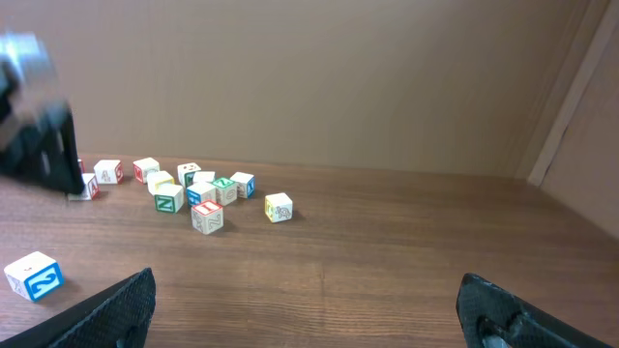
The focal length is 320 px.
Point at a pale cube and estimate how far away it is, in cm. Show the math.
Location: (278, 202)
Opposite edges: (279, 193), (279, 221)
Size in pixels = 221 − 193 = 28 px
Physical size ≈ 4.0 cm
Distance = focal length × physical size / size in pixels = 320 × 4.0 / 28 = 45.7 cm
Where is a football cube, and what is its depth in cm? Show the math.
Location: (207, 212)
Opposite edges: (207, 200), (207, 233)
Size in pixels = 233 − 200 = 33 px
Physical size ≈ 4.3 cm
Distance = focal length × physical size / size in pixels = 320 × 4.3 / 33 = 41.7 cm
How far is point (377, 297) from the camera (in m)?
0.336
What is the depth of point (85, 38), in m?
0.531
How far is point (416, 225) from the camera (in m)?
0.471
